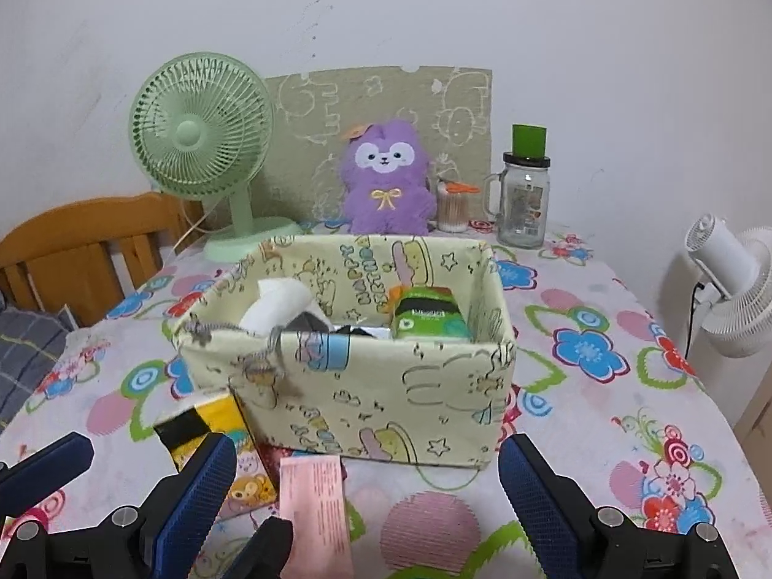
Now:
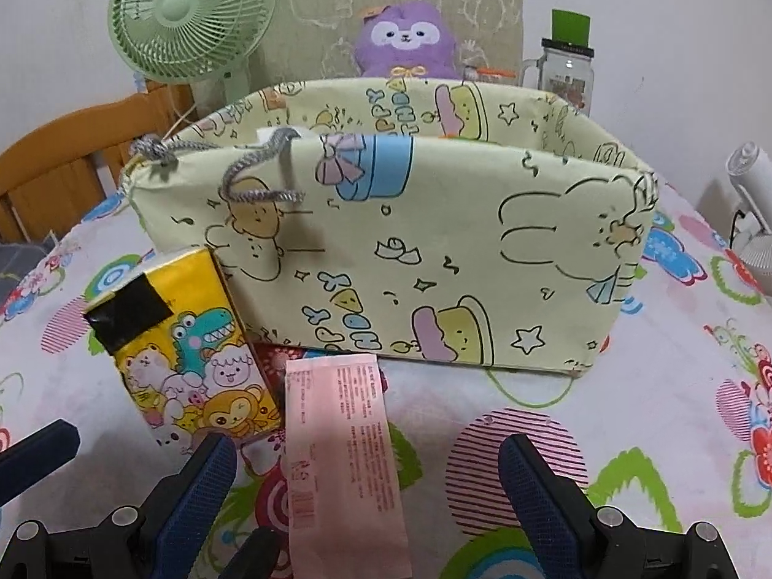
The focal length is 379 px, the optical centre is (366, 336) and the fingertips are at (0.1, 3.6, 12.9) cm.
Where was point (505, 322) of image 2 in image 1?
[420, 437]
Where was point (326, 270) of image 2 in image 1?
[304, 405]
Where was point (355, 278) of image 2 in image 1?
[322, 410]
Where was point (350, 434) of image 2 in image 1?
[319, 505]
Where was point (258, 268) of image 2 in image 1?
[262, 401]
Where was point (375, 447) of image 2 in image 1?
[335, 514]
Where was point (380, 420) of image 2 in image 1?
[338, 497]
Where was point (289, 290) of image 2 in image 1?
[282, 415]
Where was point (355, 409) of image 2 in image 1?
[323, 490]
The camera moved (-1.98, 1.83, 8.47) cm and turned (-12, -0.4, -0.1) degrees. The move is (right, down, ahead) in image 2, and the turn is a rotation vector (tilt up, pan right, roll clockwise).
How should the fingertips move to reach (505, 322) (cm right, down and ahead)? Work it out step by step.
Match in image 1: (420, 437)
Lens distortion: small
With the camera's turn undone = (420, 437) rotated by (12, 0.4, 0.1) degrees = (421, 355)
Disparity in x = 421 − 505 = -84 px
Pixels from centre = 421 − 366 = 55 px
Depth = (focal length × move right − pixels from centre × move ahead) / disparity = (379 × (-1.98) − 55 × 8.47) / (-84) = (-750.42 − 465.85) / (-84) = -1216.27 / (-84) = 14.5 cm
Right of the camera ≈ 5.6 cm
Down from the camera ≈ -0.5 cm
Offset = (right, down, depth) − fingertips = (5.6, -0.5, 14.5) − (0.1, 3.6, 12.9) = (5.5, -4.1, 1.6) cm
Would closing now pinch that exact spot? no
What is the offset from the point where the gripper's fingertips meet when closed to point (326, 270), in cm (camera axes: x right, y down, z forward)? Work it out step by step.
Match in image 1: (304, 405)
Lens distortion: small
With the camera's turn undone = (304, 405) rotated by (12, 0.4, 0.1) degrees = (308, 325)
Disparity in y = 325 − 270 = 55 px
Pixels from centre = 325 − 336 = -11 px
Depth = (focal length × move down − pixels from centre × move ahead) / disparity = (379 × 1.83 − (-11) × 8.47) / 55 = (693.57 − (-93.17)) / 55 = 786.74 / 55 = 14.3 cm
Right of the camera = (x − centre x) × depth / focal length = (326 − 366) × 14.3 / 379 = -1.5 cm
Down from the camera = (y − centre y) × depth / focal length = (270 − 336) × 14.3 / 379 = -2.5 cm
Offset = (right, down, depth) − fingertips = (-1.5, -2.5, 14.3) − (0.1, 3.6, 12.9) = (-1.6, -6.1, 1.4) cm
Would closing now pinch that exact spot? no
